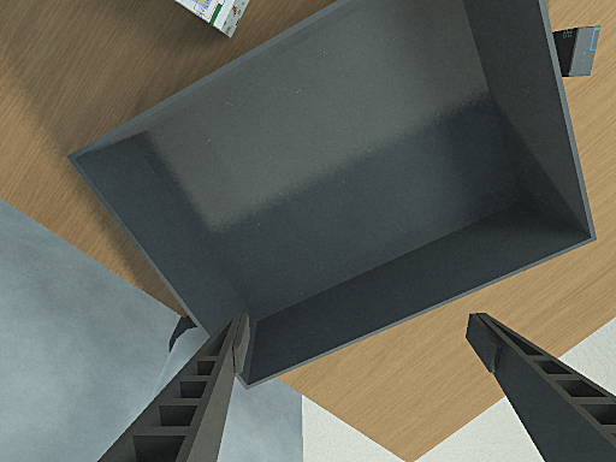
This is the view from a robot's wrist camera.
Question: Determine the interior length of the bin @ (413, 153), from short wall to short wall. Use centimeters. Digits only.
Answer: 33.4

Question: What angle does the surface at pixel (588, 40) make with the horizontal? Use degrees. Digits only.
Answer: 0

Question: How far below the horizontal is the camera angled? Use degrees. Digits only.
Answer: 68

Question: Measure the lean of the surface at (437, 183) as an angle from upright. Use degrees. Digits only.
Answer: 90

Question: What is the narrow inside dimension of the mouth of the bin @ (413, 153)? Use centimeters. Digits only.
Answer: 24.8

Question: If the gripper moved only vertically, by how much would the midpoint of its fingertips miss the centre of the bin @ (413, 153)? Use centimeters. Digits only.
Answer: 2.6

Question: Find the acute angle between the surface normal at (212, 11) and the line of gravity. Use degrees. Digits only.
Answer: 0

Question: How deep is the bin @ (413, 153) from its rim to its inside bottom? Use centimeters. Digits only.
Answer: 10.3

